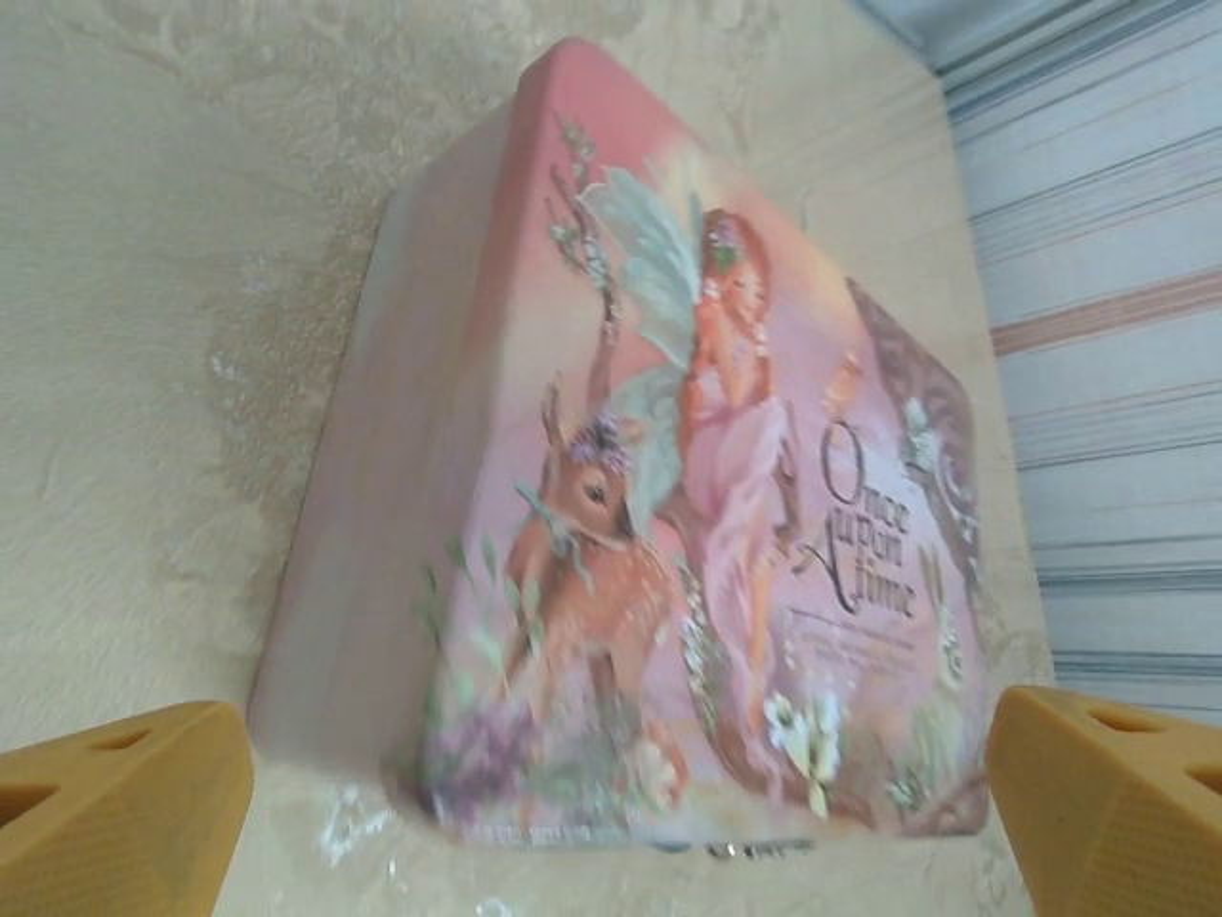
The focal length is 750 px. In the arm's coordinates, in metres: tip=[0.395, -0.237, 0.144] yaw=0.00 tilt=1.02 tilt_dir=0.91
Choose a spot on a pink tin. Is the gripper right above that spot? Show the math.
Pink tin: pixel (634, 558)
Where the gripper would land: (411, 709)
Gap right in the image ≈ 0.049 m
Gap up in the image ≈ 0.031 m
Image right, in the arm's axes = (cos(yaw), sin(yaw)) = (cos(0.00), sin(0.00)) = (1.000, 0.000)
Image up, in the arm's axes = (-sin(yaw), cos(yaw)) = (0.000, 1.000)
Move = gap right * image right + gap up * image up = 0.049 * (1.000, 0.000) + 0.031 * (0.000, 1.000) = (0.049, 0.031) m
Target = tip + move = (0.395, -0.237) + (0.049, 0.031) = (0.444, -0.206) m
Length of the move = sqrt(0.049^2 + 0.031^2) = 0.058 m
Lined up (within 0.02 m)? 0.058 >= 0.02, so no
